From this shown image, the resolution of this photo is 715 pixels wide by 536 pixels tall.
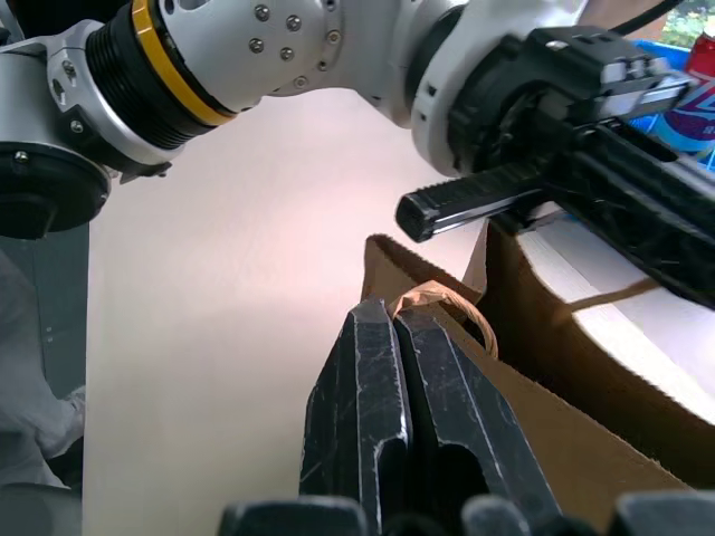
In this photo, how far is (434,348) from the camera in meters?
0.073

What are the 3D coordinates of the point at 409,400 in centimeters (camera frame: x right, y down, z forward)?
(0.9, 2.0, 6.6)

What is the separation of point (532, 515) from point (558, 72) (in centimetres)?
11.6

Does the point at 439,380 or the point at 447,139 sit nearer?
the point at 439,380

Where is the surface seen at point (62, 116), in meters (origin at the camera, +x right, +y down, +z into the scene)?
(-0.122, -0.064, 0.185)

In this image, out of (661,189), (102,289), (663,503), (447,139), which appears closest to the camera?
(663,503)

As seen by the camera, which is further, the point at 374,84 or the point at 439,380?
the point at 374,84

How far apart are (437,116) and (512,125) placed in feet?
0.088

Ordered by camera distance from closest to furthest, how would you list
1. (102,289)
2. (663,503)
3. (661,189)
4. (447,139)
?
(663,503)
(661,189)
(447,139)
(102,289)

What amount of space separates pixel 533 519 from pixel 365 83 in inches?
6.49

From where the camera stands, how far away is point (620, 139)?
4.84 inches

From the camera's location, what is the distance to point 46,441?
2.397 ft

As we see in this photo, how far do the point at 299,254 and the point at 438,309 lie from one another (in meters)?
0.265

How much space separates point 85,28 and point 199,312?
19.1cm

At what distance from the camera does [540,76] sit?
125mm

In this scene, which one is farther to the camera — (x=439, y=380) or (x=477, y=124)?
(x=477, y=124)

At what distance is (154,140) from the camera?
0.641 ft

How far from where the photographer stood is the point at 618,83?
120 millimetres

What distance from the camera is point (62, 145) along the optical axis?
0.187 m

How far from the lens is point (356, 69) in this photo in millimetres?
176

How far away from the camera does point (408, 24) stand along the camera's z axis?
0.151m

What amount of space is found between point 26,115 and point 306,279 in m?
0.204

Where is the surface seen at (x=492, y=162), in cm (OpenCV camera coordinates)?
(4.7, -3.5, 14.7)
